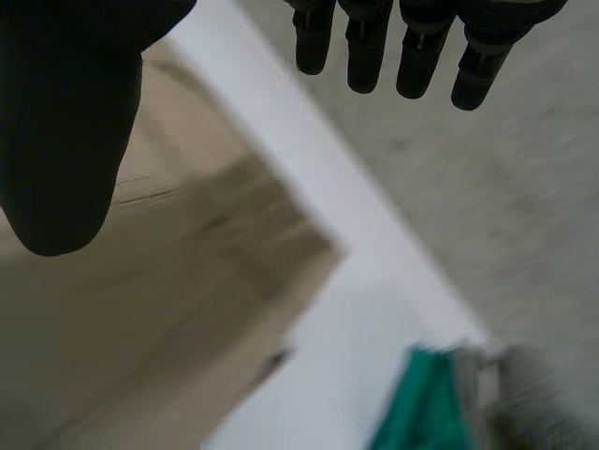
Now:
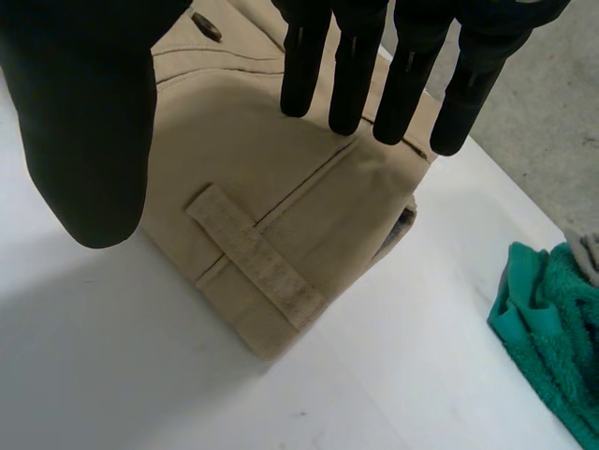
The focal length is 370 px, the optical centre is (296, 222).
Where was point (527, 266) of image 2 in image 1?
[416, 380]
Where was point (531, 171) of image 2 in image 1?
[446, 254]
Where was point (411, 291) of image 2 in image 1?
[280, 435]
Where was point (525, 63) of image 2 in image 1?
[446, 155]
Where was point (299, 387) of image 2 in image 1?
out of view
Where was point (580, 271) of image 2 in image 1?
[461, 397]
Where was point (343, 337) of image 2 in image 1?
out of view
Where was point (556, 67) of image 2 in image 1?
[472, 164]
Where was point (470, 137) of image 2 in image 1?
[394, 215]
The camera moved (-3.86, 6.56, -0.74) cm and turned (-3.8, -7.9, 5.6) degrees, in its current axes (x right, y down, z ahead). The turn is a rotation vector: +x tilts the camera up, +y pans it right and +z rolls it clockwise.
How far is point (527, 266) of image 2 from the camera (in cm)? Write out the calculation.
In image 1: (416, 380)
Lens distortion: small
Corrected for the turn = (416, 380) rotated by (3.8, 7.9, -5.6) degrees = (486, 345)
Parallax in y = 345 - 266 = 79 px
Pixels from centre = 345 - 222 = 123 px
Depth = (focal length * move down - pixels from centre * move ahead) / parallax = (370 * 6.56 - 123 * (-0.74)) / 79 = (2427.2 - (-91.02)) / 79 = 2518.22 / 79 = 31.9 cm
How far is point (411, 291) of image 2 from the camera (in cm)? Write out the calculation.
In image 1: (280, 435)
Lens distortion: small
Corrected for the turn = (280, 435) rotated by (3.8, 7.9, -5.6) degrees = (350, 403)
Parallax in y = 403 - 291 = 112 px
Pixels from centre = 403 - 222 = 181 px
Depth = (focal length * move down - pixels from centre * move ahead) / parallax = (370 * 6.56 - 181 * (-0.74)) / 112 = (2427.2 - (-133.94)) / 112 = 2561.14 / 112 = 22.9 cm
